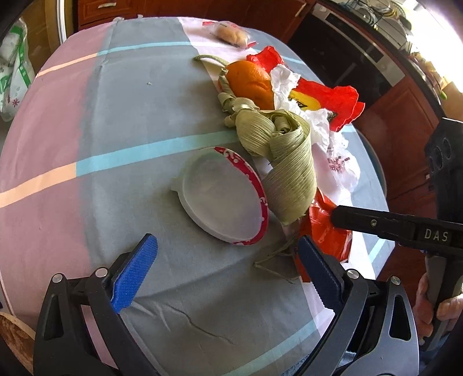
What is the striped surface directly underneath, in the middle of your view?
A white oval object with a red edge is lying on the striped surface.
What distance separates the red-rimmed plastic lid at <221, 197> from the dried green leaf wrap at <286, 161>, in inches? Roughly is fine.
About 2 in.
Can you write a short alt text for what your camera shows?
Dark gripper jaws reach over a striped tabletop holding a white oval object and a pile of crumpled green, red, orange and white items.
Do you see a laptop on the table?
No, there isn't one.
